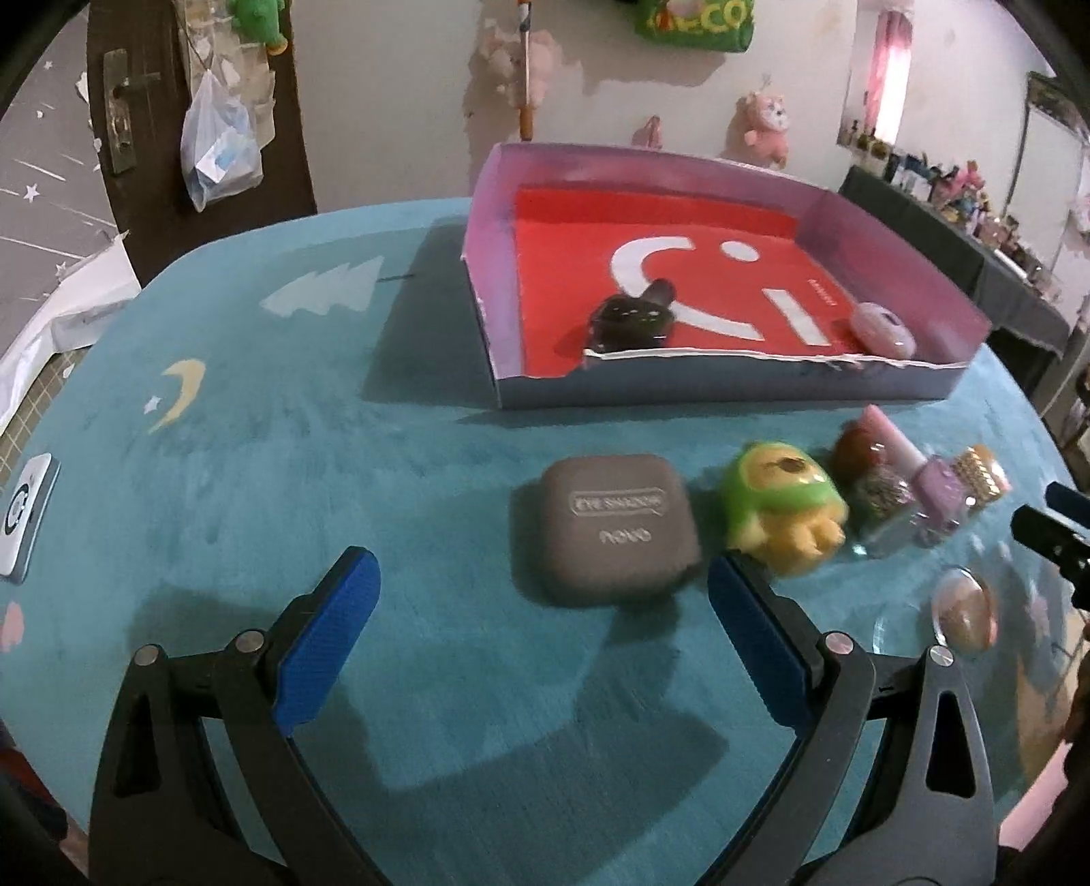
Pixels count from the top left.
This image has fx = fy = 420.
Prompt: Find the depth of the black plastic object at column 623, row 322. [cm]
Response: 17.4 centimetres

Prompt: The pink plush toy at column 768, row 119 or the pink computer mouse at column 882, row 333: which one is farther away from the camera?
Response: the pink plush toy

